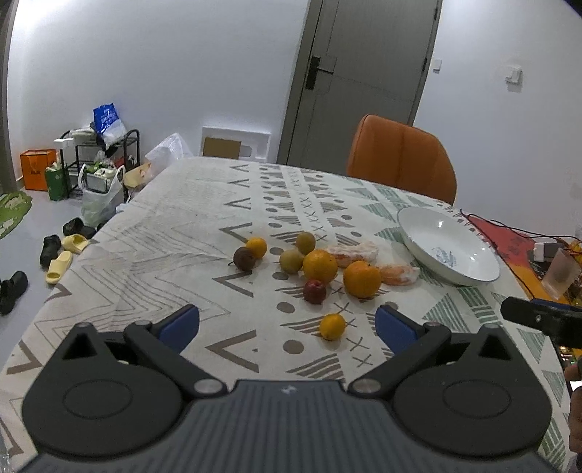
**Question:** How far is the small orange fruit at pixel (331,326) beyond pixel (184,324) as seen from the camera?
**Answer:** 120 millimeters

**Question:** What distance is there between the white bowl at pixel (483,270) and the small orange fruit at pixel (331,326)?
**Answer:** 322 millimeters

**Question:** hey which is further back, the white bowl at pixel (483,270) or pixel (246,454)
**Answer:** the white bowl at pixel (483,270)

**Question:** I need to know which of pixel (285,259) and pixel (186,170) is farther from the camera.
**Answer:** pixel (186,170)

